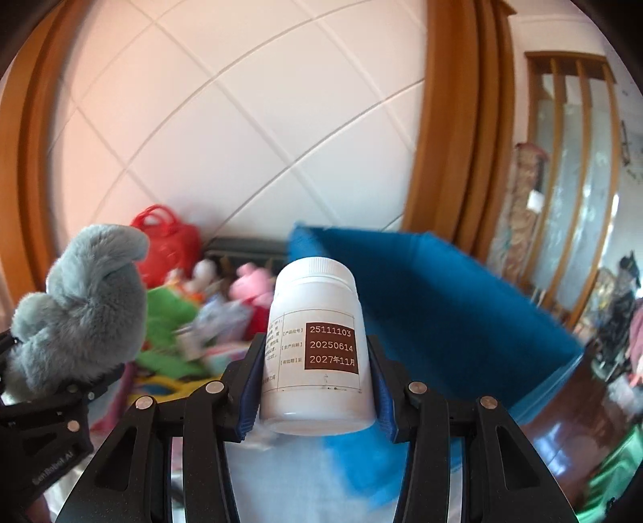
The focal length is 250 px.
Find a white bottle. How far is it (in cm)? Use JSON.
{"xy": [318, 387], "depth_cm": 8.0}
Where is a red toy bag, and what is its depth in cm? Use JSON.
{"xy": [175, 242], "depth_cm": 60.6}
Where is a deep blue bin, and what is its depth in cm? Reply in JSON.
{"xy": [463, 331], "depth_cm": 51.5}
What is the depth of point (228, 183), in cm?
74.3
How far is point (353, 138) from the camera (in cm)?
77.0
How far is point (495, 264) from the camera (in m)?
0.960
